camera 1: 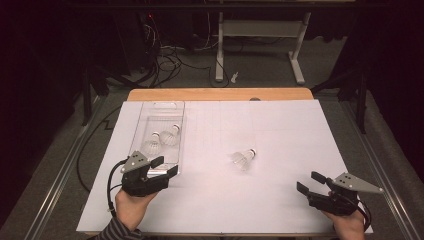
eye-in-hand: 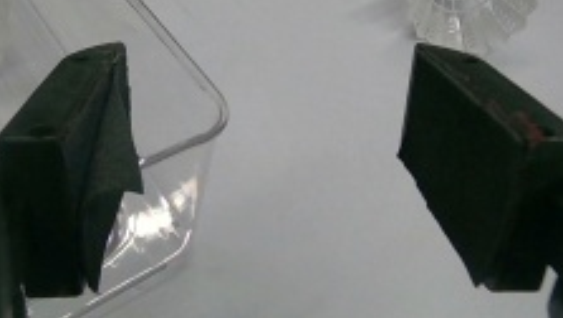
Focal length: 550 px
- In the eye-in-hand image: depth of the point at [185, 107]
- 0.159 meters
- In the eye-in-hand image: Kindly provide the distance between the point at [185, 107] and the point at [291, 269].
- 0.079 meters
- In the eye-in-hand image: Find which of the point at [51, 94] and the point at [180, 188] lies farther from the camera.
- the point at [180, 188]
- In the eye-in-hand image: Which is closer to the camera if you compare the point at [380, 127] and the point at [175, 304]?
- the point at [175, 304]
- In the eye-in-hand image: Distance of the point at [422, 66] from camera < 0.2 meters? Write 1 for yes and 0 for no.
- 1
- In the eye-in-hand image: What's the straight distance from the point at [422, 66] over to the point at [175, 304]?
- 0.123 meters
